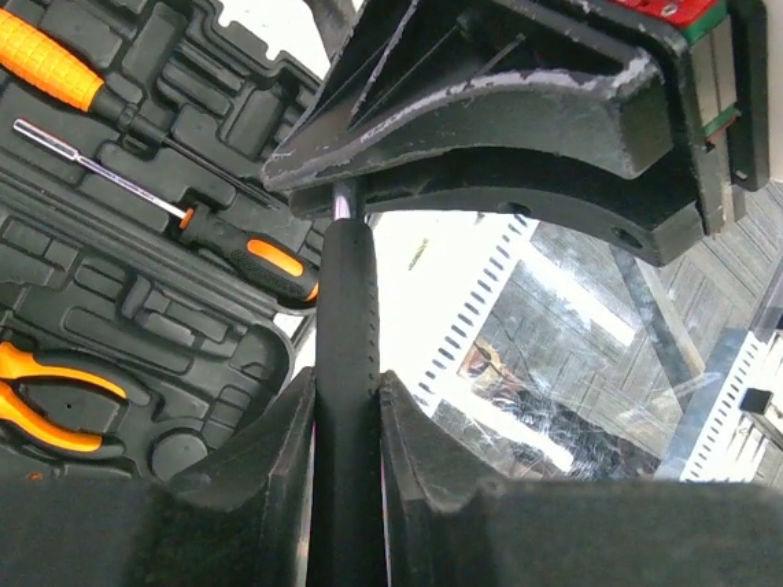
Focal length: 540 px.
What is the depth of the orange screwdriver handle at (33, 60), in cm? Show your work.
Physical size ≈ 2.6 cm
Opposite edges: (22, 78), (49, 38)
Size in the image = sqrt((49 - 22)^2 + (78 - 38)^2) = 48 px
Depth = focal length * physical size / size in the image = 540 * 2.6 / 48 = 29.2 cm
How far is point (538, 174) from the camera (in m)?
0.133
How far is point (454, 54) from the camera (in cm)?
13.7
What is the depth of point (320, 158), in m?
0.154
